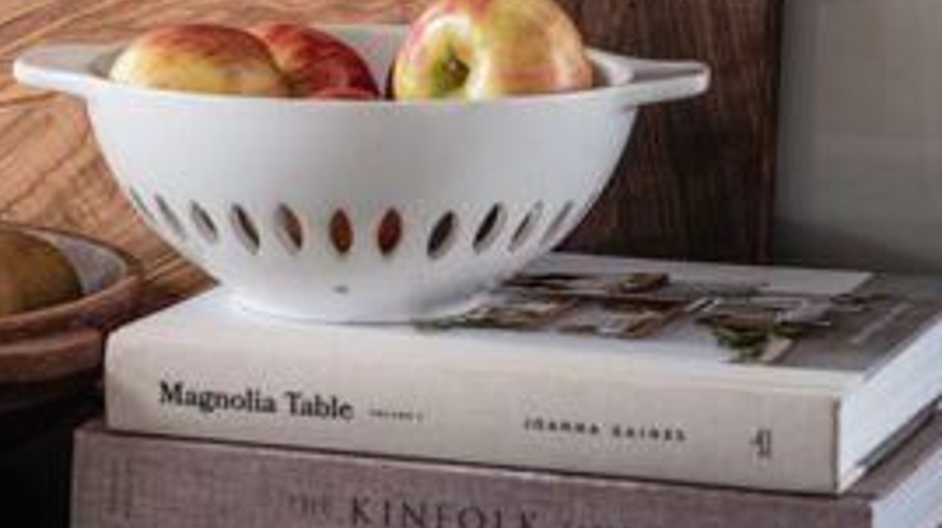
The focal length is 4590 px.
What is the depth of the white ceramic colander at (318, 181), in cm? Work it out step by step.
Edges: (13, 73), (706, 90)
Physical size ~ 24.4 cm
Size in pixels = sqrt((706 - 13)**2 + (90 - 73)**2) = 693 px
Depth = focal length * physical size / size in pixels = 4590 * 24.4 / 693 = 161.6 cm
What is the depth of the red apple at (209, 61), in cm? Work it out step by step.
Edges: (110, 67), (284, 80)
Physical size ~ 6.3 cm
Size in pixels = sqrt((284 - 110)**2 + (80 - 67)**2) = 174 px
Depth = focal length * physical size / size in pixels = 4590 * 6.3 / 174 = 166.2 cm
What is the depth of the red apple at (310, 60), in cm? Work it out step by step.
Edges: (258, 29), (377, 96)
Physical size ~ 5.0 cm
Size in pixels = sqrt((377 - 258)**2 + (96 - 29)**2) = 137 px
Depth = focal length * physical size / size in pixels = 4590 * 5.0 / 137 = 167.5 cm
